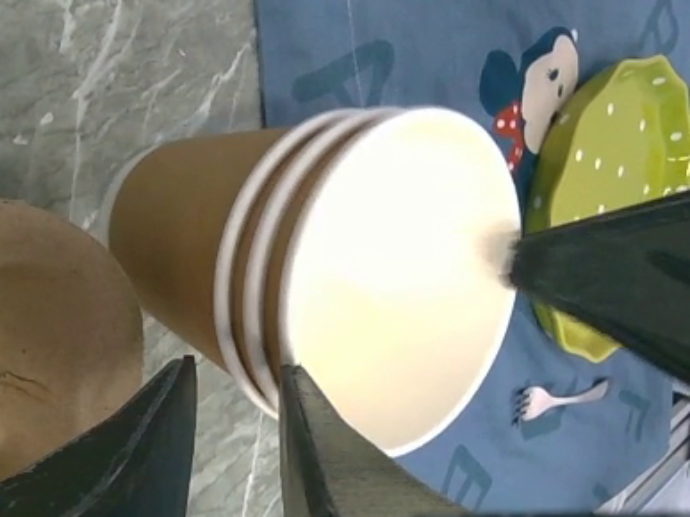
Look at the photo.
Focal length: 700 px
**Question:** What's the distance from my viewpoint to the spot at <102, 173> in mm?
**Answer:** about 234 millimeters

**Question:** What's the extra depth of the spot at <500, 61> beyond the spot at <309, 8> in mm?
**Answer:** about 92 millimeters

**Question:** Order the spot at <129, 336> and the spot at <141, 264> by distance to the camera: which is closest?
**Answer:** the spot at <129, 336>

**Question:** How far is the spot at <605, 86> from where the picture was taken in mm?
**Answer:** about 418 millimeters

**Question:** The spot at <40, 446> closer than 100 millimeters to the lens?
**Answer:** nope

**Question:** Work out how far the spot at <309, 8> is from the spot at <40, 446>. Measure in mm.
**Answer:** about 192 millimeters

